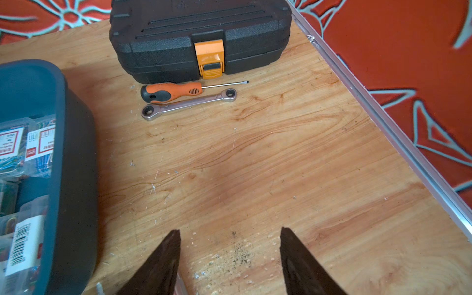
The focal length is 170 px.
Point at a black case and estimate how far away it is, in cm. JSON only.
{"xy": [156, 30], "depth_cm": 20.8}
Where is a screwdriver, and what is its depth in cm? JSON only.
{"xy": [161, 92], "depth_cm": 22.9}
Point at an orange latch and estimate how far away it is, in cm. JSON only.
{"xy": [210, 49], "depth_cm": 21.3}
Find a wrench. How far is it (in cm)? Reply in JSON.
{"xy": [153, 111], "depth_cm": 23.4}
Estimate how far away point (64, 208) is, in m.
0.131
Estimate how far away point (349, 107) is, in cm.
24.6
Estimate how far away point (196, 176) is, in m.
0.207
